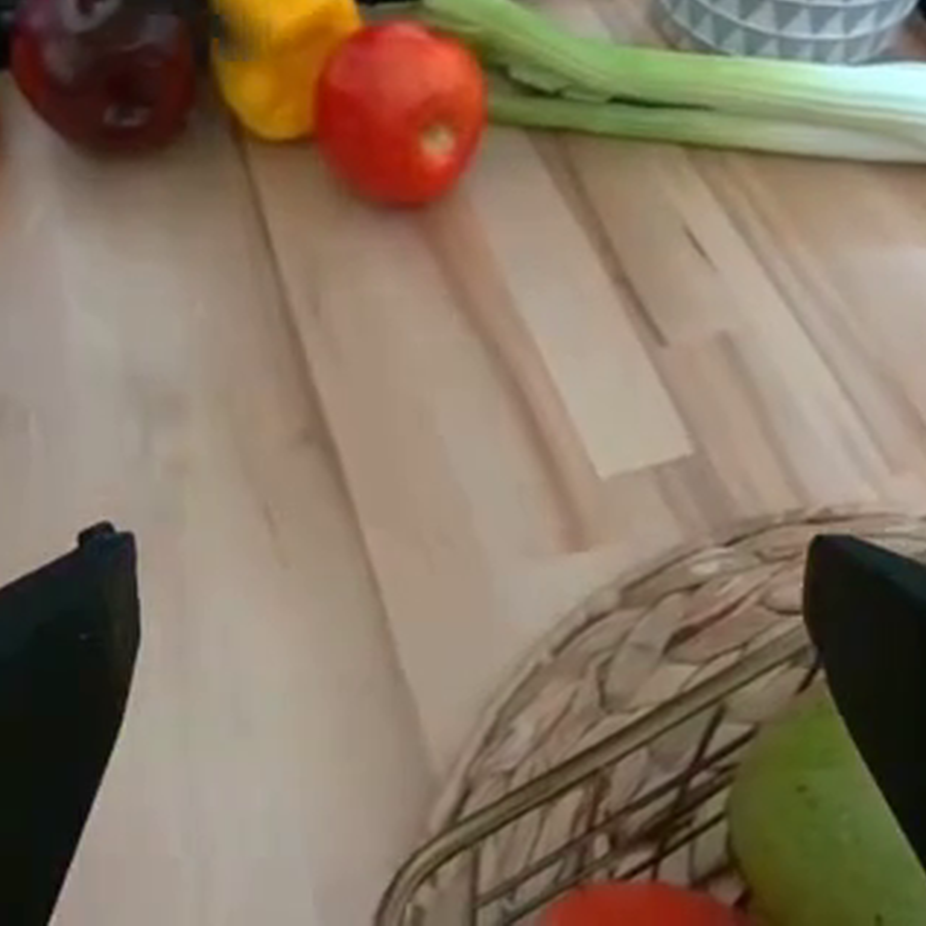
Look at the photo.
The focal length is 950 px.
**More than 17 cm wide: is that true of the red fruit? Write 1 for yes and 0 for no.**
0

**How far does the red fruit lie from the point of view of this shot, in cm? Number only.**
38.7

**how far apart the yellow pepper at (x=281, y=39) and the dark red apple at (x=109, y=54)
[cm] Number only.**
7.5

